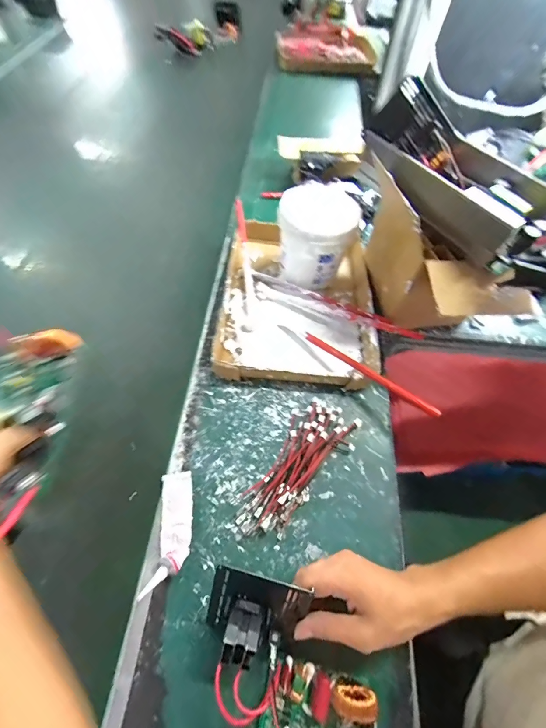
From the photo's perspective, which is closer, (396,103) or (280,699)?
(280,699)

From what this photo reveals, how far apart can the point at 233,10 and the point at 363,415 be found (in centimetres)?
175.0

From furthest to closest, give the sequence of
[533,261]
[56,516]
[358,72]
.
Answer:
[358,72] > [56,516] > [533,261]

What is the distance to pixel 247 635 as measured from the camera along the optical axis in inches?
10.84

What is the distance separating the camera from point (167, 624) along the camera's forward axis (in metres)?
0.319

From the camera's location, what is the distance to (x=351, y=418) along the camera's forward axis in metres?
0.435

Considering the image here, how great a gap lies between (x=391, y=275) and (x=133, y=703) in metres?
0.564

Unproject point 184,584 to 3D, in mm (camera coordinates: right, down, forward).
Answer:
(-95, 236, 339)

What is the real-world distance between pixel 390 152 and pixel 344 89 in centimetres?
87.1

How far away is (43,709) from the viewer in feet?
0.577

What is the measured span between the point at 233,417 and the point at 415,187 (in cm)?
38.7

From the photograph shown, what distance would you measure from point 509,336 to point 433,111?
352 mm

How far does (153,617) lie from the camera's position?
0.325 m

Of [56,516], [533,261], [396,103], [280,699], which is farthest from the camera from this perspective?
[396,103]

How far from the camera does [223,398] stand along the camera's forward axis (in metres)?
0.444

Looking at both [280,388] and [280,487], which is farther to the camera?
[280,388]

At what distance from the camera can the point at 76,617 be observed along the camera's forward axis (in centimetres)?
33.8

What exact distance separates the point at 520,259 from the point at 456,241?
0.080 metres

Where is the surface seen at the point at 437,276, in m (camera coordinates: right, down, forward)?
(0.198, -0.105, 0.381)

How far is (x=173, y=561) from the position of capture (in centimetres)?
32.6

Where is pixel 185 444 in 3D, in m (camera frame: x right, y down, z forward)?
(-0.113, 0.104, 0.411)

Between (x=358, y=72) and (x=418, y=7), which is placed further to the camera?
(x=358, y=72)

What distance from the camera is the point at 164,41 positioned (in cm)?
110.7
